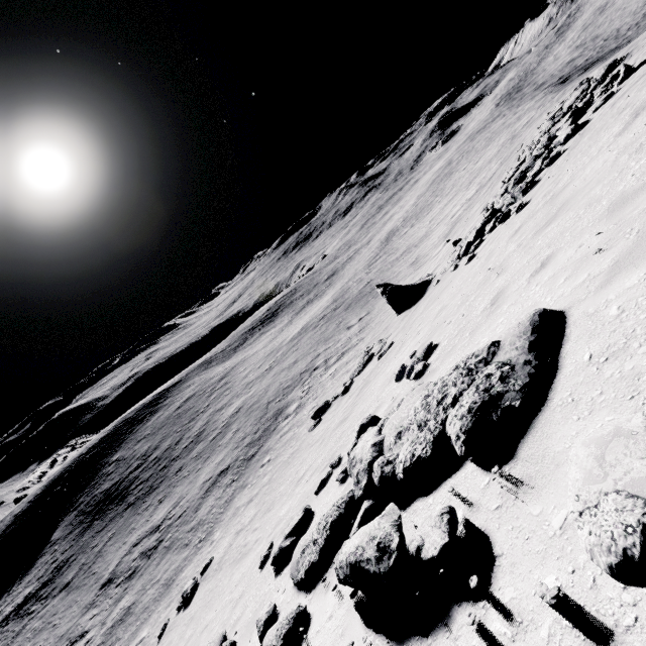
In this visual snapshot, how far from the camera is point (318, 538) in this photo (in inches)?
205

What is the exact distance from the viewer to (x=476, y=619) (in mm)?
2096

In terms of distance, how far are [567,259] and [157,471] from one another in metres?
37.5

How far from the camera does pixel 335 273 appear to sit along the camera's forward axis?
208 feet

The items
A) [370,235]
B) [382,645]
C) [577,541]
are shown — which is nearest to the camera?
[577,541]

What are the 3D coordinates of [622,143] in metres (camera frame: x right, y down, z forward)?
(6.09, -3.65, 6.57)

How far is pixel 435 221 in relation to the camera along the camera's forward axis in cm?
3469

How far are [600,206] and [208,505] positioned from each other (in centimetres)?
2323

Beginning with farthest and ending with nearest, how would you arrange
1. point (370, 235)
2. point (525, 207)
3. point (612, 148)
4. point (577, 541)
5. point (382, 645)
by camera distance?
point (370, 235) → point (525, 207) → point (612, 148) → point (382, 645) → point (577, 541)

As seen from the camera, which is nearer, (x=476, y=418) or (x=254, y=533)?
(x=476, y=418)

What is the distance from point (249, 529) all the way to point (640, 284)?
13.8 m

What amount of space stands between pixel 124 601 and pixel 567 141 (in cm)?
3218

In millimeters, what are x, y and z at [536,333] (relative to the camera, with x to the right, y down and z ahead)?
(2392, 119, 3619)

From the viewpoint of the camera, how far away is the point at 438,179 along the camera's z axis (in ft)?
172

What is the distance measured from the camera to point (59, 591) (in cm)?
2667

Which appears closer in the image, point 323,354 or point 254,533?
point 254,533

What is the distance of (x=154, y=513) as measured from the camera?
25.8 m

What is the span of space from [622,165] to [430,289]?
10742 mm

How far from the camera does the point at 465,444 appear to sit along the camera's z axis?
10.5ft

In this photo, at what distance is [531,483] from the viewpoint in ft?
8.05

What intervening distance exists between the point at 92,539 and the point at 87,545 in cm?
54

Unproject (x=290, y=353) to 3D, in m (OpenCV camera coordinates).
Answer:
(-3.24, 3.04, 31.88)

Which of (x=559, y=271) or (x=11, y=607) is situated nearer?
(x=559, y=271)
